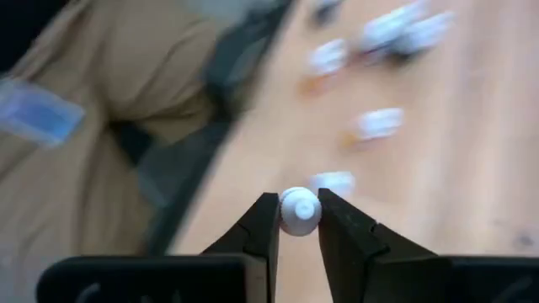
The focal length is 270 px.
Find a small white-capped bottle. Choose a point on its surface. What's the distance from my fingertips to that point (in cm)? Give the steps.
Where the fingertips would meet: pixel (297, 199), depth ≈ 10.9 cm
Small white-capped bottle: pixel (300, 202), depth ≈ 9.3 cm
Forward = object depth - fingertip depth = 9.3 - 10.9 = -1.6 cm
Right of the fingertips ≈ -0.1 cm
Down from the fingertips ≈ -0.2 cm
Straight-line distance = sqrt(forward^2 + right^2 + down^2) = sqrt((-1.6)^2 + (-0.1)^2 + (-0.2)^2) = 1.6 cm
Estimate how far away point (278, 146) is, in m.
0.209
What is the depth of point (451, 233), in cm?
19.8
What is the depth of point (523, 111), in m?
0.235
